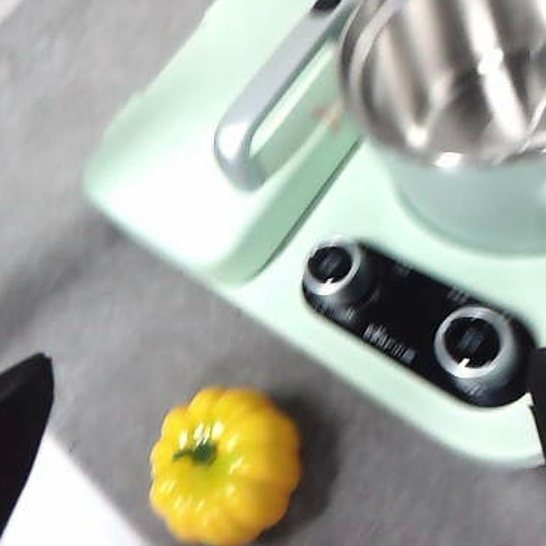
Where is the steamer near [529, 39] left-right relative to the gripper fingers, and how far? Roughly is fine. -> 11 cm right, approximately.
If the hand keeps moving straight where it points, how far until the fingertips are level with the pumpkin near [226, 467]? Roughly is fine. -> That'd be 17 cm.
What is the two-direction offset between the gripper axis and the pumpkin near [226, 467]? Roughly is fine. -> Move the gripper 3 cm left and 17 cm down.
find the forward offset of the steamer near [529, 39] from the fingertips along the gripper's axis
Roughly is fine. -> 22 cm more.
